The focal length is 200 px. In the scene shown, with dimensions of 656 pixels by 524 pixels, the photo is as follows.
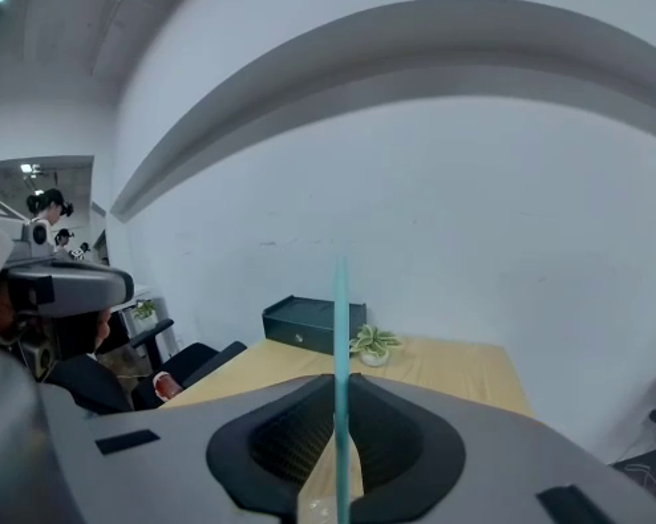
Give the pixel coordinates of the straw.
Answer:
(339,358)

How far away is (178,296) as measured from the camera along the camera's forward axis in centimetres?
104.2

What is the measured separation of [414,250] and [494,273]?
0.645 feet

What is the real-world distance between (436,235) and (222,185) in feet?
2.455

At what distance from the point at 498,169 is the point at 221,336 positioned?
1.186 meters

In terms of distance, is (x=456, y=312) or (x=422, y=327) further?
(x=422, y=327)

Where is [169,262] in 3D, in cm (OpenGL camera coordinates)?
(-92.7, 0.9, -103.2)

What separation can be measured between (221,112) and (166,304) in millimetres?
1216

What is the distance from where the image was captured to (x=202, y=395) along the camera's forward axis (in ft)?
1.002

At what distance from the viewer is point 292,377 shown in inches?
14.40

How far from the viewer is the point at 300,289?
0.613 meters

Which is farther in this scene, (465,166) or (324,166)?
(324,166)

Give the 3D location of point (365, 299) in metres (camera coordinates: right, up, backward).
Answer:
(0.100, -0.099, -0.521)

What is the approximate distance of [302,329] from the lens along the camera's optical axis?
45.2 cm

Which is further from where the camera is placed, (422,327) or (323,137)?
(323,137)

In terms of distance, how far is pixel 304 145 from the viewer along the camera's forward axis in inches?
20.94

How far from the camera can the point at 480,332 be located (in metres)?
0.393

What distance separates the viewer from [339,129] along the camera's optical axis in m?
0.480
